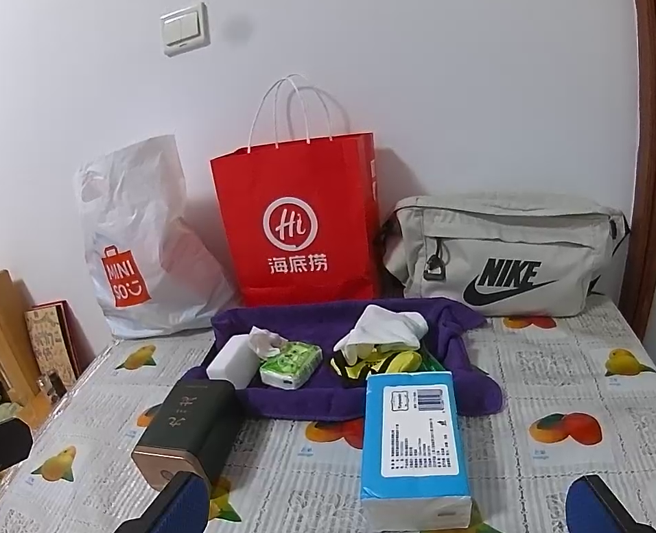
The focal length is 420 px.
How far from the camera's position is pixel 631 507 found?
10.51 inches

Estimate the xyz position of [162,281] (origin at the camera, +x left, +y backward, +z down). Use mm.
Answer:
(259, -631, 14)

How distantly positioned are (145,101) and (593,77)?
0.804 meters

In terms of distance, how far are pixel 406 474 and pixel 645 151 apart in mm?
685

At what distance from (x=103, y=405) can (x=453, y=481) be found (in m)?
0.510

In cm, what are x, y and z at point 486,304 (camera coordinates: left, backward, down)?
(-23.5, -59.8, 5.3)

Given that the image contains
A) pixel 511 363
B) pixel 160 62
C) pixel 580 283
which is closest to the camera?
pixel 511 363

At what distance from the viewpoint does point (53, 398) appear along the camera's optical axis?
33.86 inches

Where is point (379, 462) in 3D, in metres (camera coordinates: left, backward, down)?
(-0.041, -0.323, 0.162)

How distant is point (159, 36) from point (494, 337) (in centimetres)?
79.3

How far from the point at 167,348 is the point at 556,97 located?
0.775 metres

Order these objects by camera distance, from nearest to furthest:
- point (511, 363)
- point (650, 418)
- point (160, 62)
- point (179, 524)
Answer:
point (179, 524), point (650, 418), point (511, 363), point (160, 62)

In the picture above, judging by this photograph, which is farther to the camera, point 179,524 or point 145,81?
point 145,81

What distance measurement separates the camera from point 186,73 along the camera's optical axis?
0.696 metres

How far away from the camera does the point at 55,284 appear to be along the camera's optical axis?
922mm

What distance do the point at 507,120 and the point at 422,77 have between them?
0.158 m

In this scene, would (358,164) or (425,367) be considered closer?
(425,367)

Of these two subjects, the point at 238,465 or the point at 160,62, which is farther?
the point at 160,62

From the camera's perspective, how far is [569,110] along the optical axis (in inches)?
24.12

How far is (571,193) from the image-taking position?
2.170ft

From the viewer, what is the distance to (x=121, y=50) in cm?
69.2

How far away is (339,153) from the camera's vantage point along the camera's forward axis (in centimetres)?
59.0

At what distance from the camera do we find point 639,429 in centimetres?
35.1
